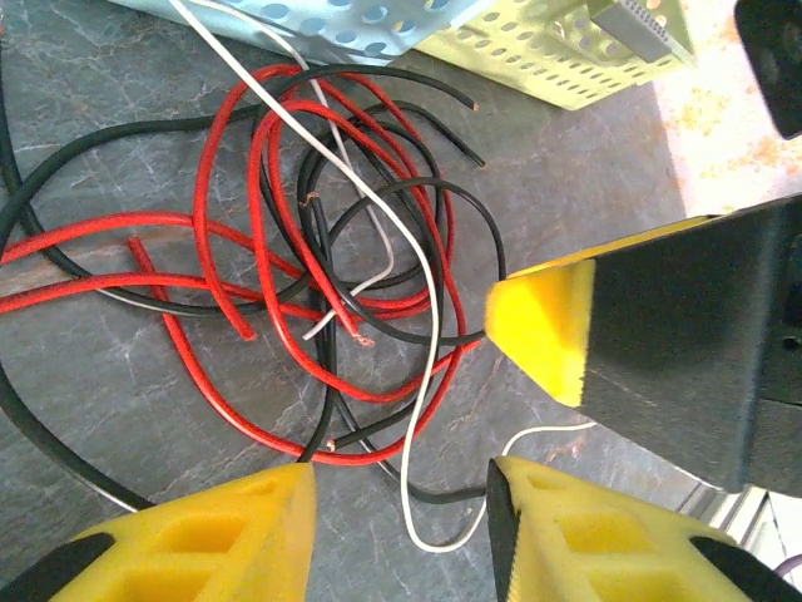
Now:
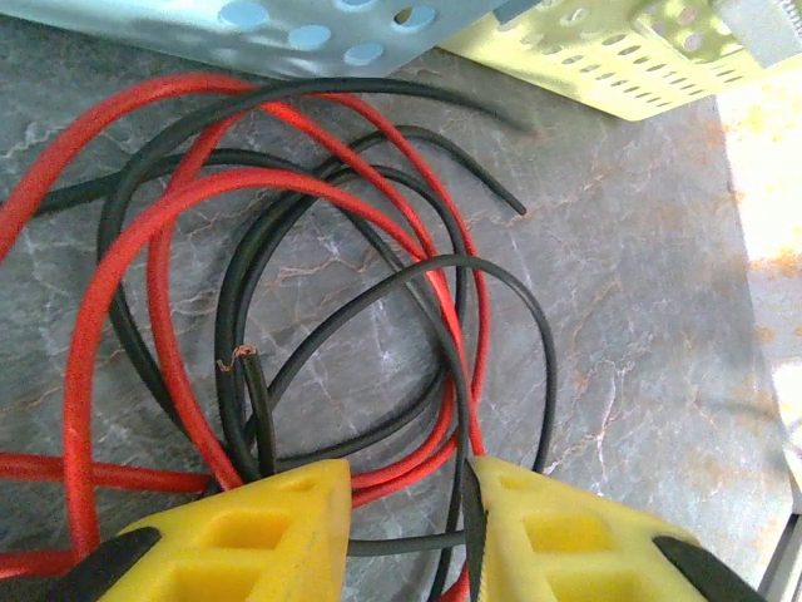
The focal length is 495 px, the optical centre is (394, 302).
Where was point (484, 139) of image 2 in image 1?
[453, 114]
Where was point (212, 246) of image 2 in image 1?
[291, 158]
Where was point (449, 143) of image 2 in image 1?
[428, 114]
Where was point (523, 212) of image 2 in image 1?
[482, 164]
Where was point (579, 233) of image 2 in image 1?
[528, 187]
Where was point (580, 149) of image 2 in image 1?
[528, 128]
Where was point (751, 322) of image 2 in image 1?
hidden
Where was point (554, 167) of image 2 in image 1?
[507, 138]
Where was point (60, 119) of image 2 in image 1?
[216, 82]
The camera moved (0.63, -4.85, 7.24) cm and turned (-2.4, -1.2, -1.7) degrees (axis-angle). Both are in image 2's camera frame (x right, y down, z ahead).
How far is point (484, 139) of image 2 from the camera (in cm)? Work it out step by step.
Same point in image 1: (453, 114)
Lens distortion: small
Corrected for the turn = (453, 114) rotated by (2.4, 1.2, 1.7) degrees = (471, 91)
Shift in y = 91 - 139 = -48 px
Pixels from centre = 91 - 302 = -211 px
Depth = (focal length · move down - pixels from centre · move ahead) / shift = (495 · (-4.85) - (-211) · 7.24) / (-48) = (-2400.75 - (-1527.64)) / (-48) = -873.11 / (-48) = 18.2 cm
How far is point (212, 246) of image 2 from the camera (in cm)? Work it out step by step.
Same point in image 1: (291, 158)
Lens distortion: small
Corrected for the turn = (291, 158) rotated by (2.4, 1.2, 1.7) degrees = (305, 133)
Shift in y = 133 - 246 = -113 px
Pixels from centre = 133 - 302 = -169 px
Depth = (focal length · move down - pixels from centre · move ahead) / shift = (495 · (-4.85) - (-169) · 7.24) / (-113) = (-2400.75 - (-1223.56)) / (-113) = -1177.19 / (-113) = 10.4 cm
